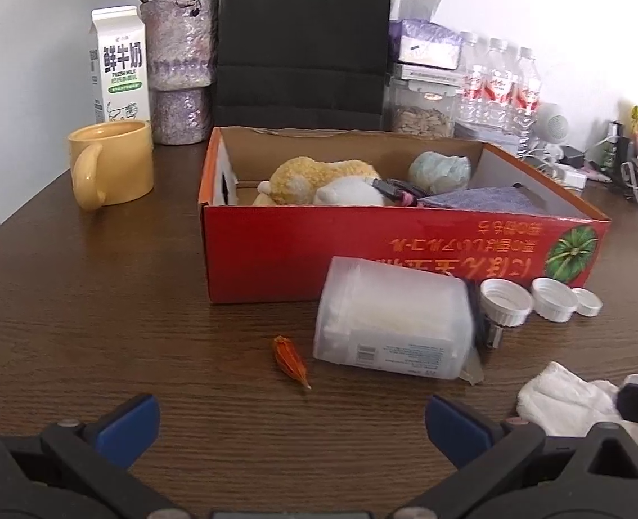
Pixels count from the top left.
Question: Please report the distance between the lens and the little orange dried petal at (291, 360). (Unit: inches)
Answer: That's 9 inches.

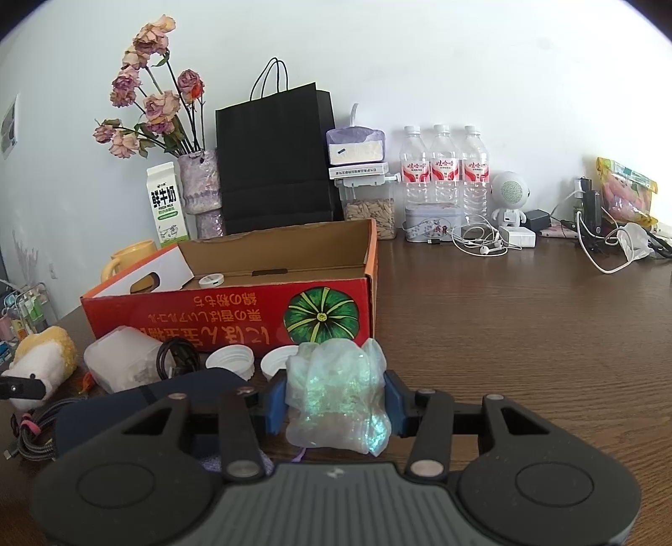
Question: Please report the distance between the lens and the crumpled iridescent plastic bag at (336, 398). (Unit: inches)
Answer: That's 5 inches.

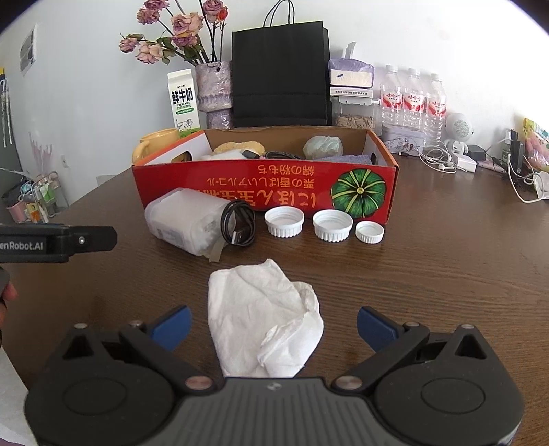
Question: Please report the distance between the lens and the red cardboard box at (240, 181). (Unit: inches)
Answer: That's 11 inches.

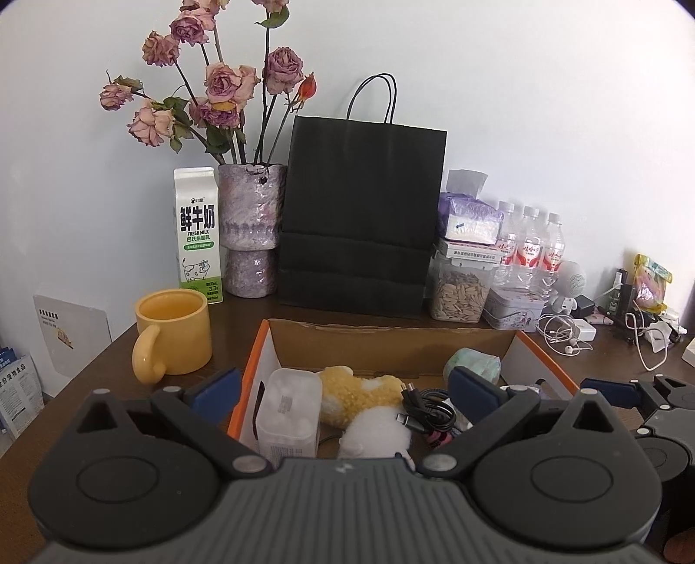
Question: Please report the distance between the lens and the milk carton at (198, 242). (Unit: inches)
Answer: That's 19 inches.

